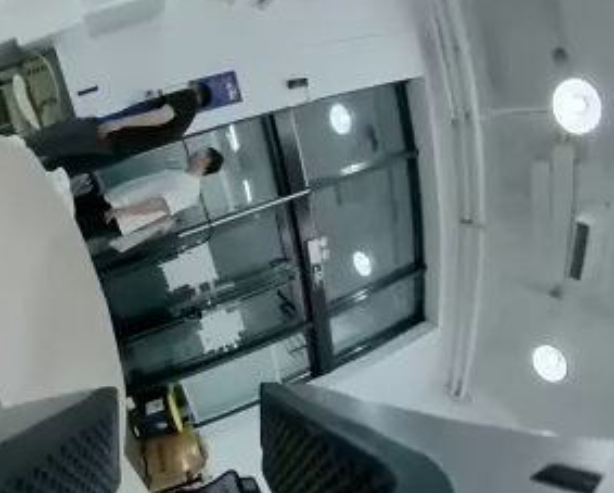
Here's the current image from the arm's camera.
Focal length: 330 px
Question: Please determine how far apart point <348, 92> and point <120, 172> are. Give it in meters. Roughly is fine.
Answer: 2.14 m

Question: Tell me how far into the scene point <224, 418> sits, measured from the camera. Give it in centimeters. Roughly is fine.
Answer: 340 cm

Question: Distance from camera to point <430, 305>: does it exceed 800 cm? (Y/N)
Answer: N

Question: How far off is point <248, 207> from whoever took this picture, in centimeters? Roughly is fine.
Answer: 295 cm

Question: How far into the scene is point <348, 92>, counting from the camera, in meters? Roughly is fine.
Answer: 2.92 m

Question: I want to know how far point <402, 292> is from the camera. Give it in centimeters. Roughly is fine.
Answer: 437 cm

